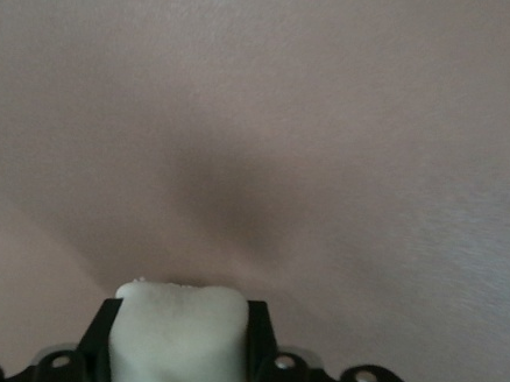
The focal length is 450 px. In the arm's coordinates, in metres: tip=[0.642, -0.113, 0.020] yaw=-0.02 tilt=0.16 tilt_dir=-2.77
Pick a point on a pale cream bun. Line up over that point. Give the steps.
Pale cream bun: at (179, 369)
Going straight down, the gripper lands at: (183, 342)
Gap right in the image ~ 0.007 m
Gap up in the image ~ 0.011 m, after correcting for the viewing angle (in raw pixels, the point is below the landing spot)
Image right, in the arm's axes = (cos(yaw), sin(yaw)) = (cos(-0.02), sin(-0.02)) = (1.000, -0.020)
Image up, in the arm's axes = (-sin(yaw), cos(yaw)) = (0.020, 1.000)
Move = gap right * image right + gap up * image up = 0.007 * (1.000, -0.020) + 0.011 * (0.020, 1.000) = (0.007, 0.011) m
Goal = tip + move = (0.642, -0.113) + (0.007, 0.011) = (0.649, -0.102) m
Distance to move = sqrt(0.007**2 + 0.011**2) = 0.013 m
Lined up to begin with (within 0.02 m)? 0.013 < 0.02, so yes
